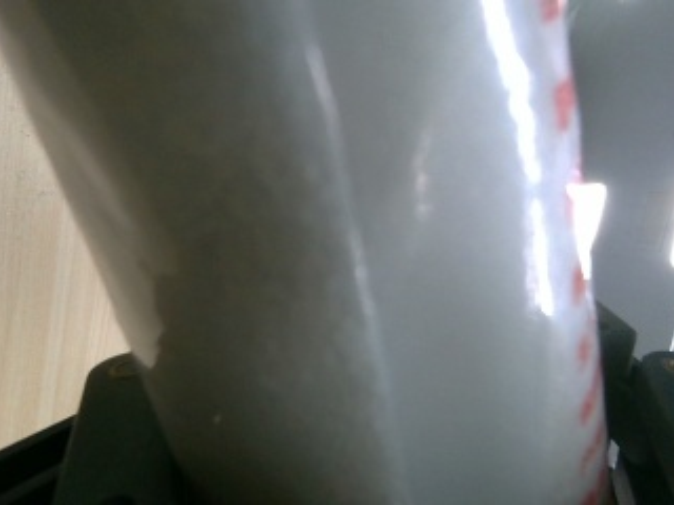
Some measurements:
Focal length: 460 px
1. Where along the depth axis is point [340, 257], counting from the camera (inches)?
Approximately 2.0in.
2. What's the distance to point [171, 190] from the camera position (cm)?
The camera is 5.0cm from point [171, 190].
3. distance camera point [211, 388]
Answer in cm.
About 5.7cm.
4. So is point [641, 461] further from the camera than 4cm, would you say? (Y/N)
Y
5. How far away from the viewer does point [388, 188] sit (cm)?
It's roughly 5.1cm from the lens.
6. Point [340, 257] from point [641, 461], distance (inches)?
Just about 2.2in.
